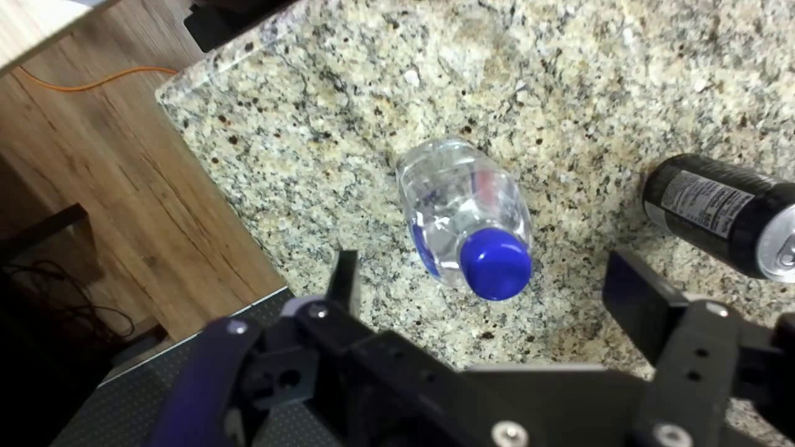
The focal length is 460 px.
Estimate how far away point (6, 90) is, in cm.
109.7
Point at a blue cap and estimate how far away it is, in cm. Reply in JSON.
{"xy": [495, 263], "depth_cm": 20.0}
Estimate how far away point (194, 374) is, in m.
0.092
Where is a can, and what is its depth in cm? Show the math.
Position in the image: (708, 212)
Endpoints: (712, 256), (741, 167)
Apparent span = √((741 - 712)² + (256 - 167)²) = 94 px
Physical span ≈ 6.4 cm
Distance from the camera = focal length × physical span / apparent span = 460 × 6.4 / 94 = 31.3 cm
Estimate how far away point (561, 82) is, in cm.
35.3
